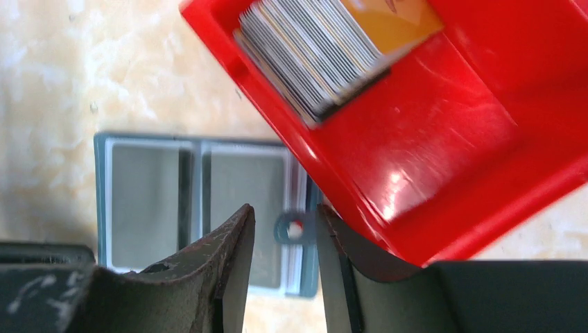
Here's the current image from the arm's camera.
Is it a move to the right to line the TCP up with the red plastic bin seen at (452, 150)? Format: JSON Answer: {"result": true}
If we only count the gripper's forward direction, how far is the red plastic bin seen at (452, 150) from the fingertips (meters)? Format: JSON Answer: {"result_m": 0.045}
